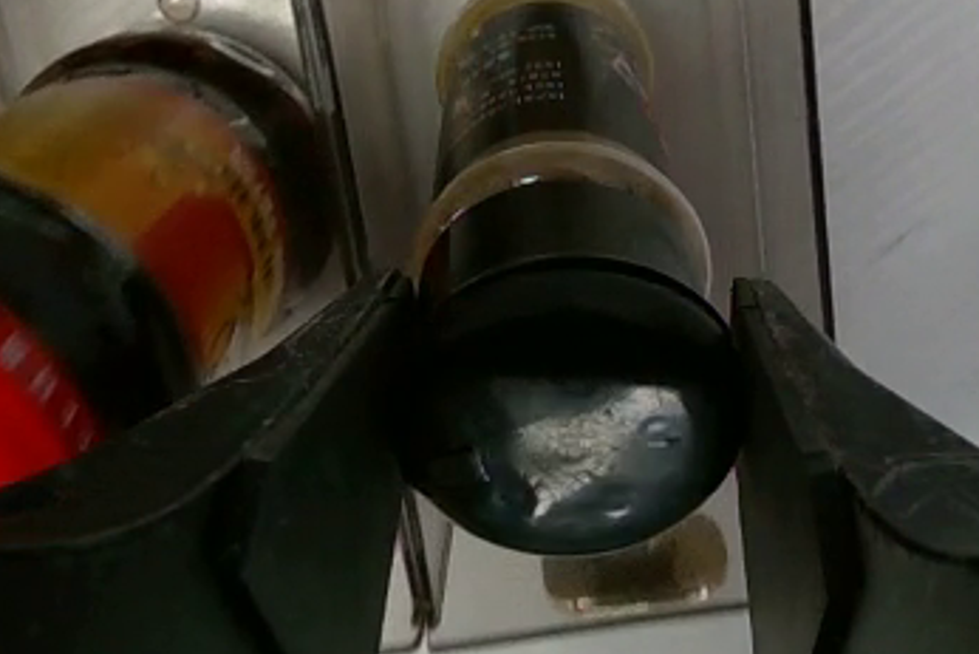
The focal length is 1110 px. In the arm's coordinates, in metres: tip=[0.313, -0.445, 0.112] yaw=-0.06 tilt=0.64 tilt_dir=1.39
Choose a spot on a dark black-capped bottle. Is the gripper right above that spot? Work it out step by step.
Dark black-capped bottle: at (567, 420)
Where the gripper would land: (575, 299)
Offset right in the image ~ -0.003 m
Offset up in the image ~ -0.001 m
Image right, in the arm's axes = (cos(yaw), sin(yaw)) = (cos(-0.06), sin(-0.06)) = (0.998, -0.060)
Image up, in the arm's axes = (-sin(yaw), cos(yaw)) = (0.060, 0.998)
Move = offset right * image right + offset up * image up = -0.003 * (0.998, -0.060) + (-0.001) * (0.060, 0.998) = (-0.003, -0.001) m
Goal = tip + move = (0.313, -0.445) + (-0.003, -0.001) = (0.310, -0.446) m
Distance to move = sqrt((-0.003)**2 + (-0.001)**2) = 0.003 m
Lined up (within 0.02 m)? 0.003 < 0.02, so yes
